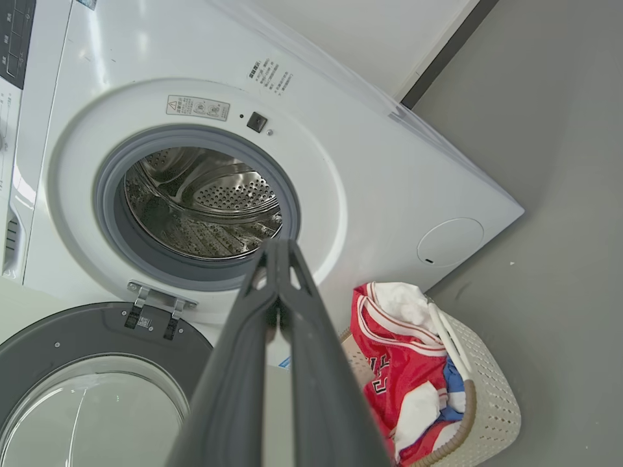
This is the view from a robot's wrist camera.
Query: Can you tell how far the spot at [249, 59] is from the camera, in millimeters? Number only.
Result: 367
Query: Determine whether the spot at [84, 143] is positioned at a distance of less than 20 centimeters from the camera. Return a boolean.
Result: False
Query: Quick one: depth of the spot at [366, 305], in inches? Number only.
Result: 23.1
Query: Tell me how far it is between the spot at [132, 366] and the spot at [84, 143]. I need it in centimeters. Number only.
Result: 38.4
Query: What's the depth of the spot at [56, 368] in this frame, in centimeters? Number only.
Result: 47.9
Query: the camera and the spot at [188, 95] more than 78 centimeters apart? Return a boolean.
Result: False
